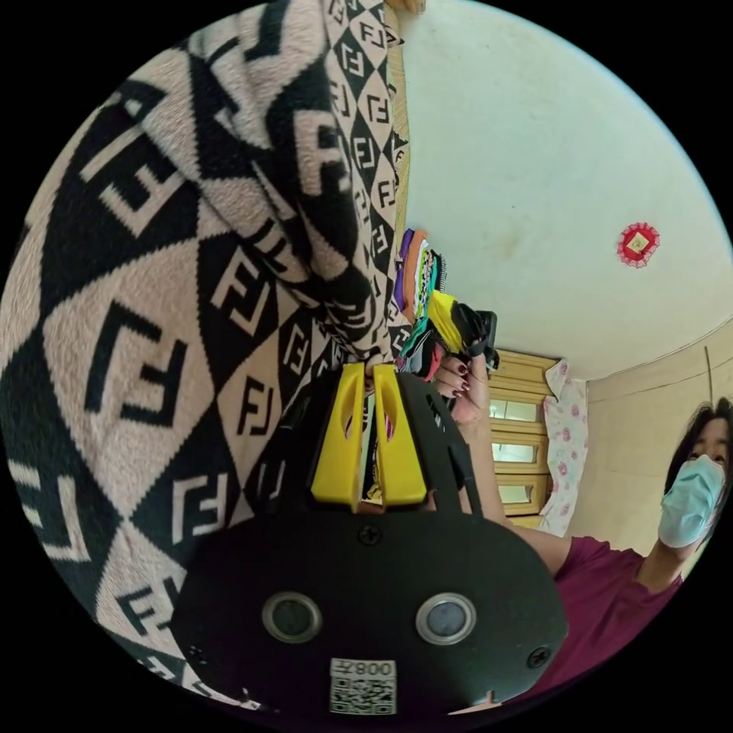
Of the point at (531,502) and the point at (408,269), the one in front from the camera's view is the point at (408,269).
The depth of the point at (555,352) is 1.672 metres.
The point at (402,200) is at a depth of 0.594 metres.
Looking through the camera, the point at (205,524) is about 0.047 metres away.
The point at (521,360) lies at roughly 1.814 metres from the camera.
The point at (246,259) sits 0.061 metres from the camera.
